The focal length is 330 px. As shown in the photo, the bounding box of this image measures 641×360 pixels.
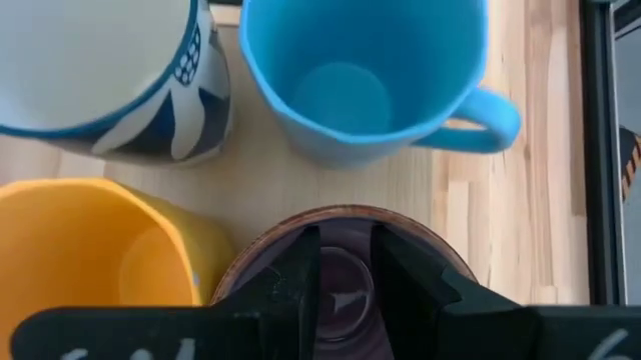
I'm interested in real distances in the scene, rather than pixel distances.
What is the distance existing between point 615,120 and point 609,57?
7.7 cm

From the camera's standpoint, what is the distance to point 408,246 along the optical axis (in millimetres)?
88

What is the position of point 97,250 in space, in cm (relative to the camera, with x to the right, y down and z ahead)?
(-11.4, 3.5, 16.6)

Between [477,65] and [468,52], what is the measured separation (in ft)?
0.036

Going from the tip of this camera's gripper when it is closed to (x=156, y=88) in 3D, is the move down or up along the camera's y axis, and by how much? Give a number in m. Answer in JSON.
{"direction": "up", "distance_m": 0.047}

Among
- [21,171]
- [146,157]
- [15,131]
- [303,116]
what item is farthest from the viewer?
[21,171]

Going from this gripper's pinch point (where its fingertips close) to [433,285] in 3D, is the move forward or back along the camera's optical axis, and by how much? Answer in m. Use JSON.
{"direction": "back", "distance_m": 0.043}

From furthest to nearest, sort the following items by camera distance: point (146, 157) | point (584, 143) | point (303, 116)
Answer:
point (584, 143), point (303, 116), point (146, 157)

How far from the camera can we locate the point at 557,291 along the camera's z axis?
350 millimetres

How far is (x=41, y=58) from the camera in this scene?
0.100 meters

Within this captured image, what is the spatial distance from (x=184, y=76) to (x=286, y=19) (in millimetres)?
65

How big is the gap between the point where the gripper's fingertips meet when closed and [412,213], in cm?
26.3

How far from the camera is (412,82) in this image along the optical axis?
0.594ft

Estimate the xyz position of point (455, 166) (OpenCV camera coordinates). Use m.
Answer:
(0.154, -0.018, 0.365)

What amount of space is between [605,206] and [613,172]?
0.132 feet

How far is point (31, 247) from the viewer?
124 mm

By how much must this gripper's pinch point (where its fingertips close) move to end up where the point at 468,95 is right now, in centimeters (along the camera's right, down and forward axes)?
(5.0, -5.4, 2.2)

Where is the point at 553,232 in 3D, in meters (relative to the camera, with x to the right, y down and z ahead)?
(0.263, 0.056, 0.359)

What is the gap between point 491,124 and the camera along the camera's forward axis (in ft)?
0.448

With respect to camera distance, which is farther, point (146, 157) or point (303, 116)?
point (303, 116)

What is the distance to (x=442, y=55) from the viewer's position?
5.86 inches

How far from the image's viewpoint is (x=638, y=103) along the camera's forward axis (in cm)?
37.8

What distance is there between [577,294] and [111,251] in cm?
44.1

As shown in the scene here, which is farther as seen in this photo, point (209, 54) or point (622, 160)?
point (622, 160)

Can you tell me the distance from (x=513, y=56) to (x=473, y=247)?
0.236 metres

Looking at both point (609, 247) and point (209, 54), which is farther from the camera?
point (609, 247)

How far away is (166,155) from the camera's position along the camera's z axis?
0.451 ft
